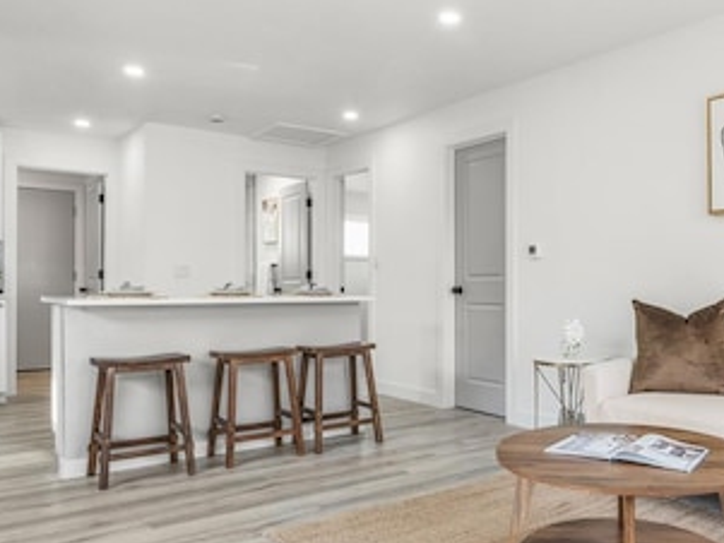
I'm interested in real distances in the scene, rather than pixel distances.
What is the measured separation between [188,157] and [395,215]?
214 cm

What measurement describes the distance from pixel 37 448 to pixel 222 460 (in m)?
1.34

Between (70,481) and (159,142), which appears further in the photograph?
(159,142)

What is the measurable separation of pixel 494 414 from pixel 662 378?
2194 millimetres

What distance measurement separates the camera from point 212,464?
4.13 meters

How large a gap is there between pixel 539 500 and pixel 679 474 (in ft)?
4.54

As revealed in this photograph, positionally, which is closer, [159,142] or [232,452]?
[232,452]

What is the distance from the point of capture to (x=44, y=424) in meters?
5.67

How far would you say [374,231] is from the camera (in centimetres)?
658

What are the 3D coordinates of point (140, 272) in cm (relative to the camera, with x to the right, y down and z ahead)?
(-195, 2, 677)

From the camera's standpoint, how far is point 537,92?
477cm

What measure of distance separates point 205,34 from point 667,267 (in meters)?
3.10

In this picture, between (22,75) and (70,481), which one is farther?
(22,75)

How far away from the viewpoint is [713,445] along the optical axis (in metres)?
2.12

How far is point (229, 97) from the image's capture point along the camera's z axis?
5.79 m

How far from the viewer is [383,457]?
4090 millimetres

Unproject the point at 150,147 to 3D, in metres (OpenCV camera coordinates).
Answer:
(-1.88, -1.14, 6.87)

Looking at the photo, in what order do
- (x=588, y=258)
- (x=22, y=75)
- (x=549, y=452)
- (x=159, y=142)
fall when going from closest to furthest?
(x=549, y=452), (x=588, y=258), (x=22, y=75), (x=159, y=142)

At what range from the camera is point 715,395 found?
9.97 ft

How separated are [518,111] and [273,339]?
2389 mm

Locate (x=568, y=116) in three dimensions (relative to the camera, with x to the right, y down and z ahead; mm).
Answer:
(1423, -1059, 4497)

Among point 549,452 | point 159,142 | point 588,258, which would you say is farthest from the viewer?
point 159,142

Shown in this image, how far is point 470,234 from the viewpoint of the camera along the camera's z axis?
5577 millimetres
